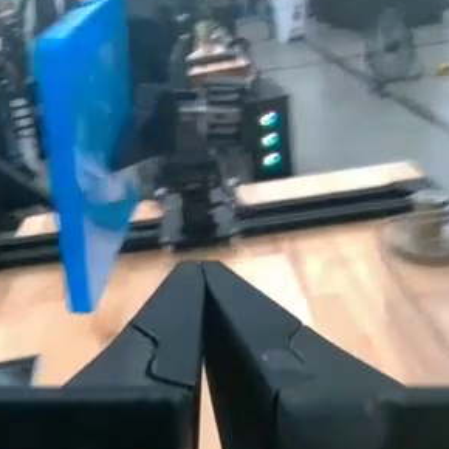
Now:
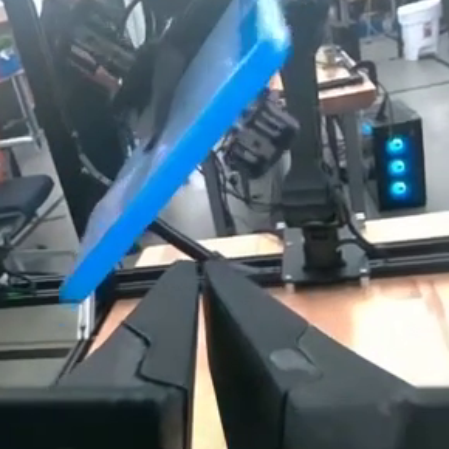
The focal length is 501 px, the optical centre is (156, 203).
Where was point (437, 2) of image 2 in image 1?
out of view
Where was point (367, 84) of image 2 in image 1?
[241, 60]
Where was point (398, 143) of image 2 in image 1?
[270, 117]
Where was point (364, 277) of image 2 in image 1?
[234, 237]
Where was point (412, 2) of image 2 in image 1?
out of view
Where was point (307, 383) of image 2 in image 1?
on the gripper
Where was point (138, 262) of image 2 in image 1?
[19, 231]
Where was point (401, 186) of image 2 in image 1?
[273, 157]
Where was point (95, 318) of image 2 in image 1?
out of view
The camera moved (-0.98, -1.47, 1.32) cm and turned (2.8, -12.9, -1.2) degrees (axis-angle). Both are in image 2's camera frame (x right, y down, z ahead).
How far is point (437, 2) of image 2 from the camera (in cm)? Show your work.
Same point in image 1: out of view, so can't triangulate
Estimated depth ≈ 468.1 cm
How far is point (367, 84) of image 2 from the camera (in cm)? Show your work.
Same point in image 1: (241, 60)
Lens distortion: small
Without the rotation = (241, 60) rotated by (-2.8, 12.9, 1.2) degrees = (365, 81)
Disparity in y = 81 - 84 = -3 px, too small to triangulate
Estimated depth ≈ 193.0 cm
